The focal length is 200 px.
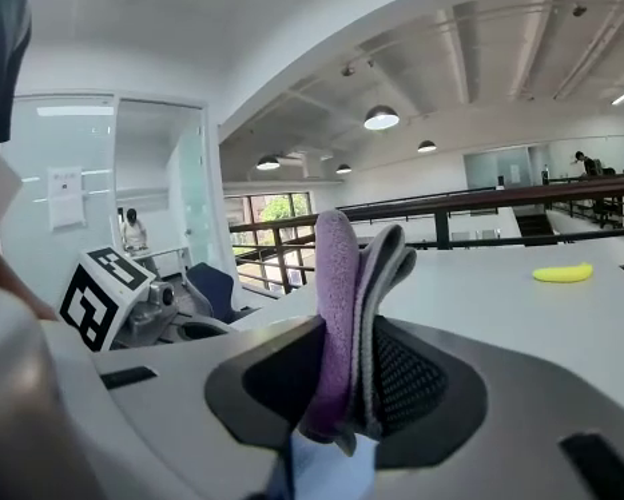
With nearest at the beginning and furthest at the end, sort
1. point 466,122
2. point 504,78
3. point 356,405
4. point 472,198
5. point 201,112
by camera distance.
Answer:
point 356,405
point 472,198
point 201,112
point 504,78
point 466,122

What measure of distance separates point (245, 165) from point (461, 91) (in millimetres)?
6249

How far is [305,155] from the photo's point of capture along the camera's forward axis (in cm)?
503.2

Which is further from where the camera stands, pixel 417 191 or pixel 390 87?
pixel 417 191

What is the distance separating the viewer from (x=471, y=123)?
3999 millimetres

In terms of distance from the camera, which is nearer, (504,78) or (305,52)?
(305,52)

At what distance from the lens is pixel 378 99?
3829 mm

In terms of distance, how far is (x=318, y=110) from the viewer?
431.4cm

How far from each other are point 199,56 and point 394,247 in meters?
3.107

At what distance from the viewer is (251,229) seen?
2.114 metres

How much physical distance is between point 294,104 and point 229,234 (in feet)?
11.756

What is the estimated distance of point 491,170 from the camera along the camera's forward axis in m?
4.327

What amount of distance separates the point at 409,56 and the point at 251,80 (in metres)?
3.208

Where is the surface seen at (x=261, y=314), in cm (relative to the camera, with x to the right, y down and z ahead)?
(-15.0, 18.9, 59.5)

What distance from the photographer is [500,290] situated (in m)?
0.376

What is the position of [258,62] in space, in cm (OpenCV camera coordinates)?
(-61.2, -175.7, 146.2)

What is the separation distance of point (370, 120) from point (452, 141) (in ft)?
13.945

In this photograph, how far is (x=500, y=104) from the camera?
126.10 inches

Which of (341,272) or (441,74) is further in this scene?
(441,74)

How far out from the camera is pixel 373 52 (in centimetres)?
230.8

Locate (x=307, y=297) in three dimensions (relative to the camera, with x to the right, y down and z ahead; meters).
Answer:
(-0.015, 0.153, 0.656)

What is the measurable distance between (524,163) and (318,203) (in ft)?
22.755

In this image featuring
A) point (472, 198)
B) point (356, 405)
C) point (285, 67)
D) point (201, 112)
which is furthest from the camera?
point (201, 112)
